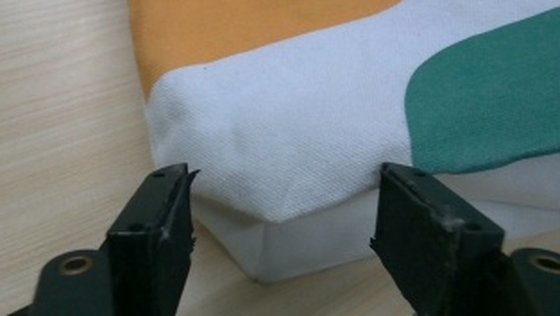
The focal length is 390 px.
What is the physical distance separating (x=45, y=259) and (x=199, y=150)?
0.08 m

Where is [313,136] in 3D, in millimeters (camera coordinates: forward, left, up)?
(123, -10, 7)

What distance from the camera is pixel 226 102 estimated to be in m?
0.13

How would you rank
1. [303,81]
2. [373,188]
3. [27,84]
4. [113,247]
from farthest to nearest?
[27,84] → [303,81] → [373,188] → [113,247]

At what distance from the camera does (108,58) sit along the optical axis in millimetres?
203

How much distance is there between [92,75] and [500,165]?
0.605 feet

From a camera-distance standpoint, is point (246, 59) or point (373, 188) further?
point (246, 59)

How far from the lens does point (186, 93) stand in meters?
0.13

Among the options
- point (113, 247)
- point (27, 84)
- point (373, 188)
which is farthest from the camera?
point (27, 84)

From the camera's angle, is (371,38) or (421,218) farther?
(371,38)

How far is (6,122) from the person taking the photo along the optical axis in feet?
0.55

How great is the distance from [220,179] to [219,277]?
53 millimetres

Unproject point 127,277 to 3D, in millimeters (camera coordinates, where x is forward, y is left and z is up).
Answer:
(68, 28, -22)

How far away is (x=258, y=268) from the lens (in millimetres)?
139

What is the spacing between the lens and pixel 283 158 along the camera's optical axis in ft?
0.39

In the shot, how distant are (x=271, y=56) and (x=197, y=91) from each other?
0.04m

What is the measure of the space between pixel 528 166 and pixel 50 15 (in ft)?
0.81

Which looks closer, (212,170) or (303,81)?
(212,170)

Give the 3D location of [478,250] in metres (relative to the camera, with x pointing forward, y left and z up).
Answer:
(0.072, -0.036, -0.017)

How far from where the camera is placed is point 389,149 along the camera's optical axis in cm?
10.7

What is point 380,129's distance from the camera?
0.11 metres

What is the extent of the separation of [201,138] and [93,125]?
0.288 feet

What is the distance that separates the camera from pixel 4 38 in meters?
0.20
